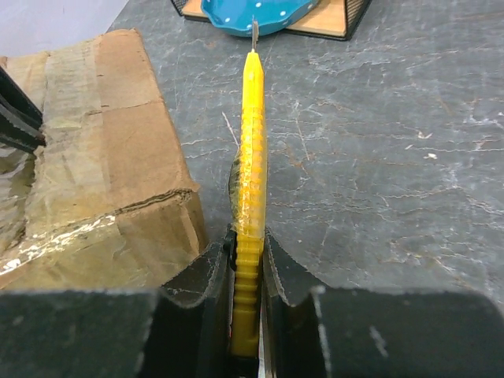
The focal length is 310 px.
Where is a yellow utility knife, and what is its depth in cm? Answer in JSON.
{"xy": [250, 188], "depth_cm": 10.6}
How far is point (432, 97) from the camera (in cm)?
32.5
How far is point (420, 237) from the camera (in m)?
0.280
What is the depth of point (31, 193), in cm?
10.5
